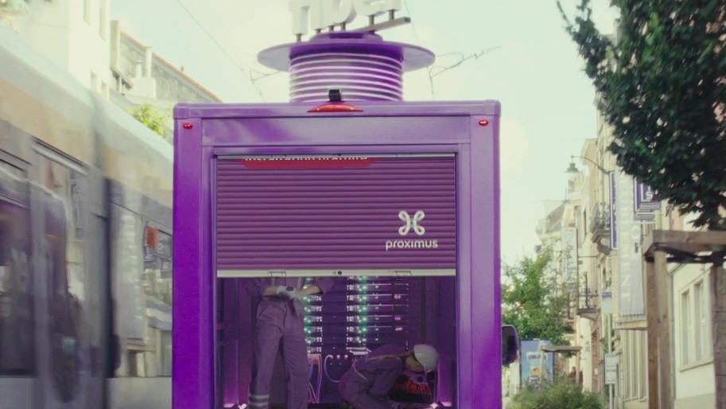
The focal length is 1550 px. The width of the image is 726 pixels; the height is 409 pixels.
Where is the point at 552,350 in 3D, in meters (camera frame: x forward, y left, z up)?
(37.91, -4.65, -3.59)

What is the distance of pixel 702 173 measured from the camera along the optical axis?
11.4 m

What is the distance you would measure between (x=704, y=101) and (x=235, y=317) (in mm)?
3764

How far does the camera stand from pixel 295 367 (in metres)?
11.0

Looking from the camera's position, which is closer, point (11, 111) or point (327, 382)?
point (11, 111)

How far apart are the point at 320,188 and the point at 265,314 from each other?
114 cm

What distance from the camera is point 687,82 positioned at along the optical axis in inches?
441

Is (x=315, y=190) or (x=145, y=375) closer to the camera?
(x=315, y=190)

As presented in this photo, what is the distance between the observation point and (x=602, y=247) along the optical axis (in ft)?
198

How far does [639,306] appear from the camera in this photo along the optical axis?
4363 centimetres

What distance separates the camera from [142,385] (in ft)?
41.6

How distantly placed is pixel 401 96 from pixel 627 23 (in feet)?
7.07

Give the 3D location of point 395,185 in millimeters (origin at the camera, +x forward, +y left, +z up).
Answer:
(10184, -215, 128)

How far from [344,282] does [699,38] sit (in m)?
3.26

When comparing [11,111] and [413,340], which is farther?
[413,340]

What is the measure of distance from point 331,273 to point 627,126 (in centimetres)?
281

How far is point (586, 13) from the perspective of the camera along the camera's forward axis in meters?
12.0

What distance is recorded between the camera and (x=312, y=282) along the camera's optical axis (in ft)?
35.8

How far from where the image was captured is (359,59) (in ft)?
41.3

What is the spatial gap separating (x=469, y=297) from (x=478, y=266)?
20 cm

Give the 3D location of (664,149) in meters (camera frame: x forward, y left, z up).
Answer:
(11.40, -2.23, 0.41)
